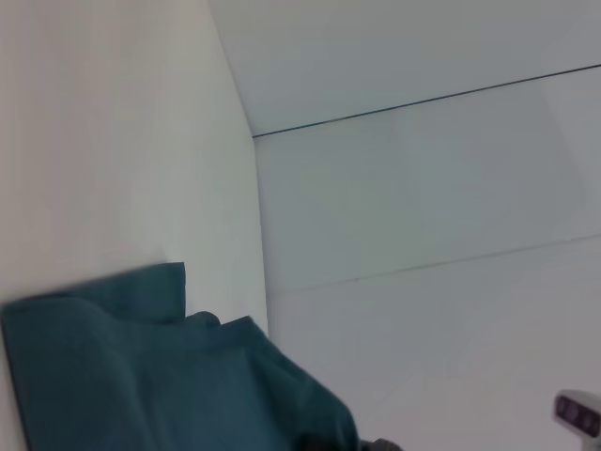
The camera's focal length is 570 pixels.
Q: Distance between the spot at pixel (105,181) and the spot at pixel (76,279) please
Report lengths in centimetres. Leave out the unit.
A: 9.1
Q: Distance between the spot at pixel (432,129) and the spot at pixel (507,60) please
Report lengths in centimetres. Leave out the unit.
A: 18.7
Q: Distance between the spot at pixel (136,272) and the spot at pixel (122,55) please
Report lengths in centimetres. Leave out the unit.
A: 19.0
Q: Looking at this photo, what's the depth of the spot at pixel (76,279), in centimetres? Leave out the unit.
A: 32.6
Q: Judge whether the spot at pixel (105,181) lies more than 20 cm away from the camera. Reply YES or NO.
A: YES
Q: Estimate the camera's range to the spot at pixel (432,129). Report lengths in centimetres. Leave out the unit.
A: 113.2
